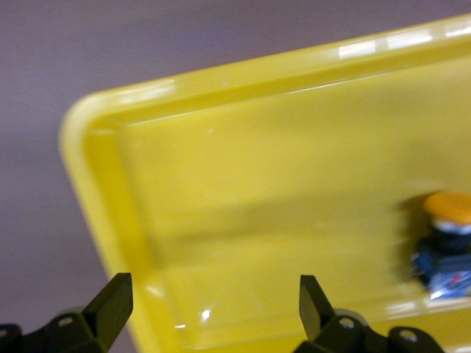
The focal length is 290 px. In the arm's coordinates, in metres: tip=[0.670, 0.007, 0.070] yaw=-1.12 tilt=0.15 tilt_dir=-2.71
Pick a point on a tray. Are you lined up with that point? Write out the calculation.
Tray: at (221, 87)
Where the gripper would land: (223, 227)
Gap right in the picture ≈ 0.002 m
Gap up in the picture ≈ 0.108 m
Picture right, in the arm's axes = (cos(yaw), sin(yaw)) = (cos(-1.12), sin(-1.12)) = (0.436, -0.900)
Picture up, in the arm's axes = (-sin(yaw), cos(yaw)) = (0.900, 0.436)
Move = gap right × picture right + gap up × picture up = 0.002 × (0.436, -0.900) + 0.108 × (0.900, 0.436) = (0.098, 0.045) m
Target = tip + move = (0.670, 0.007) + (0.098, 0.045) = (0.768, 0.052) m
Distance to move = √(0.098² + 0.045²) = 0.108 m
Lined up (within 0.02 m)? 0.108 ≥ 0.02, so no
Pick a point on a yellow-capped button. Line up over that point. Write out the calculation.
Yellow-capped button: at (450, 243)
Where the gripper would land: (223, 227)
Gap right in the picture ≈ 0.171 m
Gap up in the picture ≈ -0.005 m
Picture right, in the arm's axes = (cos(yaw), sin(yaw)) = (cos(-1.12), sin(-1.12)) = (0.436, -0.900)
Picture up, in the arm's axes = (-sin(yaw), cos(yaw)) = (0.900, 0.436)
Move = gap right × picture right + gap up × picture up = 0.171 × (0.436, -0.900) + (-0.005) × (0.900, 0.436) = (0.070, -0.156) m
Target = tip + move = (0.670, 0.007) + (0.070, -0.156) = (0.740, -0.149) m
Distance to move = √(0.070² + (-0.156)²) = 0.171 m
Lined up before moving (within 0.02 m)? 0.171 ≥ 0.02, so no
